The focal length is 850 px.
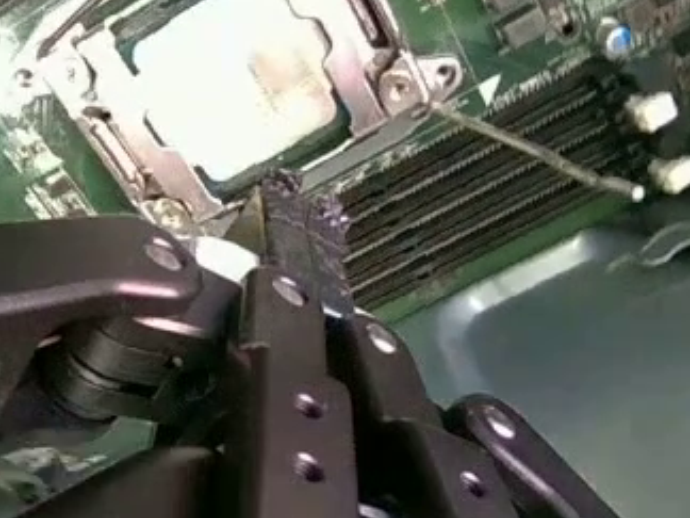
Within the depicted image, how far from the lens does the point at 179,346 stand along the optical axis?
0.107m

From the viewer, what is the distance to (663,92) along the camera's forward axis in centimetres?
22.4

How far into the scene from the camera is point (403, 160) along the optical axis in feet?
0.780

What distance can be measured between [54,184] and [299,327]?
14.2 centimetres

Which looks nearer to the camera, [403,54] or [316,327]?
[316,327]

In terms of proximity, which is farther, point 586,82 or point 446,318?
point 446,318

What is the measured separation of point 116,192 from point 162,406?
13.3cm

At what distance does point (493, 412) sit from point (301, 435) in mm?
45

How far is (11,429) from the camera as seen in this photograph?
0.313ft

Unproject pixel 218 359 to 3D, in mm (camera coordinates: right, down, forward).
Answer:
(-17, 13, 110)

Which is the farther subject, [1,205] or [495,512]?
[1,205]

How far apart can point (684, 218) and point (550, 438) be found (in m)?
0.079

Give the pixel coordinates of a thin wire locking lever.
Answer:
(541, 150)

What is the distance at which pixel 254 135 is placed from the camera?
220 millimetres

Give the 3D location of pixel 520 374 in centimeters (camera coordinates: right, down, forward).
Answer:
(4.5, 3.0, 22.7)

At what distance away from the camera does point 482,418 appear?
119 millimetres

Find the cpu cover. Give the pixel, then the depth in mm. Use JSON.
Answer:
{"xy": [380, 9], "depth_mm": 212}

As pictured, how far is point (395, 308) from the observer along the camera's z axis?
0.848 feet

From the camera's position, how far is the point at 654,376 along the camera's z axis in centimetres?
20.7
